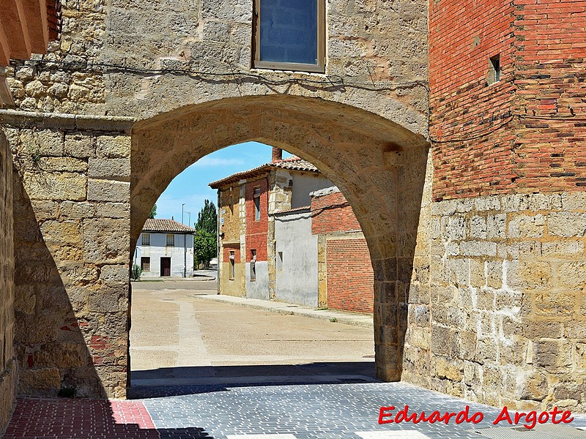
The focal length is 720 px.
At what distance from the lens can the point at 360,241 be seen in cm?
1950

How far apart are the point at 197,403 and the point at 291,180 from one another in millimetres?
20841

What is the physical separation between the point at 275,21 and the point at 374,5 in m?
1.08

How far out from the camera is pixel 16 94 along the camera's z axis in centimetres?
675

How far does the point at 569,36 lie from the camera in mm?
6352

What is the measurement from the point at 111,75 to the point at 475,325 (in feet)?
13.9

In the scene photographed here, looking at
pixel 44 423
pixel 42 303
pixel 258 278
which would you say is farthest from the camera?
pixel 258 278

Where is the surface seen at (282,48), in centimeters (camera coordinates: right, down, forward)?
(-11, -179, 752)

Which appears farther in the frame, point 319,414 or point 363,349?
point 363,349

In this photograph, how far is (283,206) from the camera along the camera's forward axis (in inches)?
1059

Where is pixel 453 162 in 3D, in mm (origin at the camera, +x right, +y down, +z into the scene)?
(1624, -583, 7277)

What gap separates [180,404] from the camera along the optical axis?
6.71 meters

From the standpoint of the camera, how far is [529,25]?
251 inches

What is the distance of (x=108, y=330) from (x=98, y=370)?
380mm

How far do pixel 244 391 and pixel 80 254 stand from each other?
225 centimetres

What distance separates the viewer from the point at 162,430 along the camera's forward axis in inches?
218

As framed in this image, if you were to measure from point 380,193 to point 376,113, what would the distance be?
1.23 m

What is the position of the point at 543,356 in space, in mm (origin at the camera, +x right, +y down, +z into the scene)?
(2163, 1184, 6184)

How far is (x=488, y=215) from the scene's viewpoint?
6.64m

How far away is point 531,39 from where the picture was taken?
6379 millimetres

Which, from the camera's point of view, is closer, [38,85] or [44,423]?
[44,423]

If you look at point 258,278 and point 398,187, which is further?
point 258,278

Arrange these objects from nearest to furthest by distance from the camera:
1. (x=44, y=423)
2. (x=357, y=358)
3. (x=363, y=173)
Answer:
(x=44, y=423)
(x=363, y=173)
(x=357, y=358)
